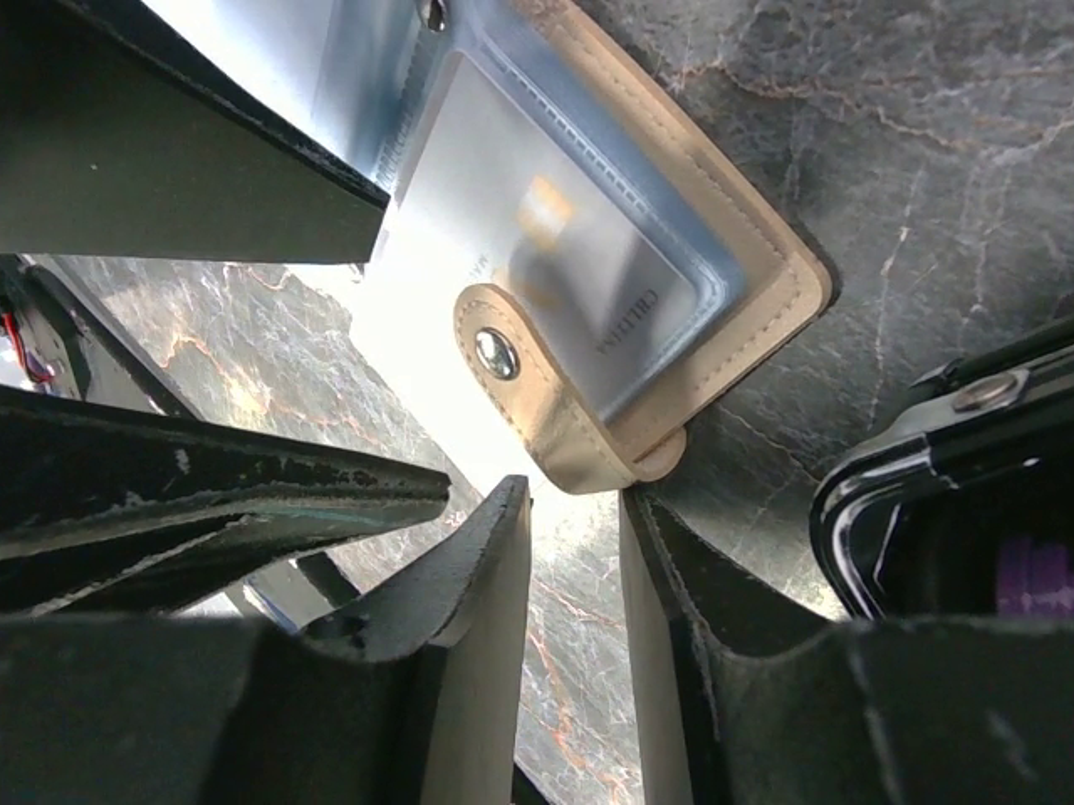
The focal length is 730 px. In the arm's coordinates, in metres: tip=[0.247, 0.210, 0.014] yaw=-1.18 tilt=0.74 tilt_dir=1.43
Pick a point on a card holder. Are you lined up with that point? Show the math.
Card holder: at (593, 457)
Where the gripper would land if it went straight down: (604, 467)
Gap right in the picture ≈ 0.015 m
Gap up in the picture ≈ 0.022 m
Picture right, in the arm's axes = (cos(yaw), sin(yaw)) = (cos(-1.18), sin(-1.18)) = (0.381, -0.925)
Picture up, in the arm's axes = (-sin(yaw), cos(yaw)) = (0.925, 0.381)
Move = gap right × picture right + gap up × picture up = 0.015 × (0.381, -0.925) + 0.022 × (0.925, 0.381) = (0.026, -0.005) m
New position = tip + move = (0.247, 0.210) + (0.026, -0.005) = (0.273, 0.205) m
Distance to move = √(0.026² + (-0.005)²) = 0.026 m
Lined up (within 0.02 m)? 0.026 ≥ 0.02, so no
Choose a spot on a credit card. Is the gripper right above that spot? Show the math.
Credit card: at (504, 218)
Where the gripper would land if it went straight down: (604, 467)
Gap right in the picture ≈ -0.011 m
Gap up in the picture ≈ 0.055 m
Picture right, in the arm's axes = (cos(yaw), sin(yaw)) = (cos(-1.18), sin(-1.18)) = (0.381, -0.925)
Picture up, in the arm's axes = (-sin(yaw), cos(yaw)) = (0.925, 0.381)
Move = gap right × picture right + gap up × picture up = -0.011 × (0.381, -0.925) + 0.055 × (0.925, 0.381) = (0.047, 0.031) m
New position = tip + move = (0.247, 0.210) + (0.047, 0.031) = (0.294, 0.241) m
Distance to move = √(0.047² + 0.031²) = 0.056 m
Lined up (within 0.02 m)? 0.056 ≥ 0.02, so no
